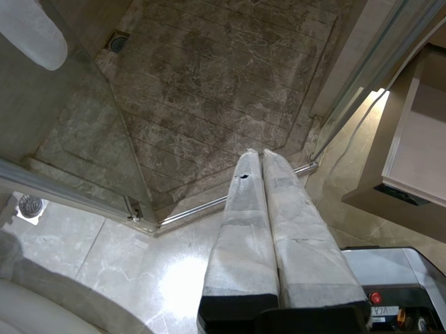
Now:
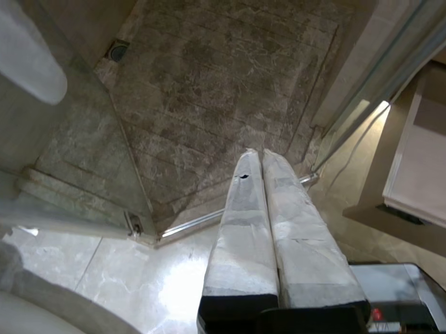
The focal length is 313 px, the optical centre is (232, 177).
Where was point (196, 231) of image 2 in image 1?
[196, 220]
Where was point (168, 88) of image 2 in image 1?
[168, 78]
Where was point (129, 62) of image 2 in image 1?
[129, 53]
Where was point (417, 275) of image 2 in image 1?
[416, 260]
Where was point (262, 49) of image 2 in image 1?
[261, 40]
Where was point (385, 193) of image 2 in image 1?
[383, 174]
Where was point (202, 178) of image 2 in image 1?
[201, 167]
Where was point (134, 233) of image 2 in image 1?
[134, 222]
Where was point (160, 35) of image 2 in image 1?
[159, 26]
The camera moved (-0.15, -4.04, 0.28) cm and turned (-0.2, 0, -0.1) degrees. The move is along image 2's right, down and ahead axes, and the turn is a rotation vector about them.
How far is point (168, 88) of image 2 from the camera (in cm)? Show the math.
In image 1: (168, 78)
Lens distortion: small
With the camera's turn undone = (168, 78) rotated by (0.2, 0, 0.1) degrees = (168, 77)
Shift in y = 77 − 88 = -11 px
Pixels from centre = 77 − 177 = -100 px
Depth = (focal length × move down − pixels from centre × move ahead) ÷ shift = (313 × (-4.04) − (-100) × 0.28) ÷ (-11) = (-1264.52 − (-28)) ÷ (-11) = -1236.52 ÷ (-11) = 112.4 cm
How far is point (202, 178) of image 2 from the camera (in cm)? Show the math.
In image 1: (201, 167)
Lens distortion: small
With the camera's turn undone = (201, 167) rotated by (0.2, 0, 0.1) degrees = (201, 166)
Shift in y = 166 − 178 = -12 px
Pixels from centre = 166 − 177 = -11 px
Depth = (focal length × move down − pixels from centre × move ahead) ÷ shift = (313 × (-4.04) − (-11) × 0.28) ÷ (-12) = (-1264.52 − (-3.08)) ÷ (-12) = -1261.44 ÷ (-12) = 105.1 cm
